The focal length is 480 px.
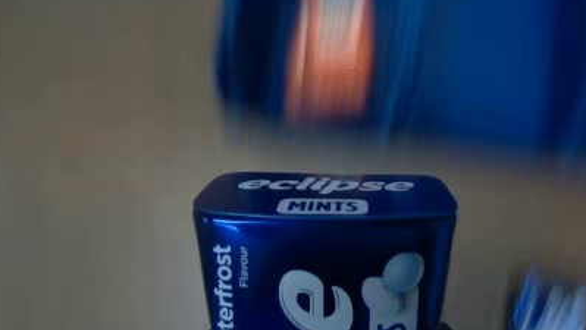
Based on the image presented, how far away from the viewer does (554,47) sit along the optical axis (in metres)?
0.295

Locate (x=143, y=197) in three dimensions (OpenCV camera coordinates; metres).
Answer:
(-0.101, 0.022, 0.340)

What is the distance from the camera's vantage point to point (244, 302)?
68 mm

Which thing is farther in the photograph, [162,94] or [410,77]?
[162,94]

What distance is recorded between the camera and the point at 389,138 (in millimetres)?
315

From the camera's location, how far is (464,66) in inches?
11.94

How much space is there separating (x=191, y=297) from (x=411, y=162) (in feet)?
0.553

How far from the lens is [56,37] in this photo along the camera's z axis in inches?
15.09

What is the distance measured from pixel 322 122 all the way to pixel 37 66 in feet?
0.734

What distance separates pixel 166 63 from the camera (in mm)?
362

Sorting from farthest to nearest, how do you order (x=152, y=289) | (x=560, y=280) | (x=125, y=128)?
(x=125, y=128) → (x=152, y=289) → (x=560, y=280)

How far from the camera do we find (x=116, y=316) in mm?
324

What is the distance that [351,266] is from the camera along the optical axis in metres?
0.064

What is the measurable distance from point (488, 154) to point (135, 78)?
25.4 cm

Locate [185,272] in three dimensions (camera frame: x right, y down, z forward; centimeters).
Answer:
(-6.9, 7.1, 32.2)

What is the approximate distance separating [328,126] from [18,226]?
0.226 metres

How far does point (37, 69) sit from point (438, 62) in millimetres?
293

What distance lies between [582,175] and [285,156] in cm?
19.3

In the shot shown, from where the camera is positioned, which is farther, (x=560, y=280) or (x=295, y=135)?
(x=295, y=135)

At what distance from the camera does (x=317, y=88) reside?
300 mm

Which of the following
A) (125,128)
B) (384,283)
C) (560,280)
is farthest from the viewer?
(125,128)

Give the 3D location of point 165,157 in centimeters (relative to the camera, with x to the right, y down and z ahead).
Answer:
(-8.7, -0.5, 34.4)
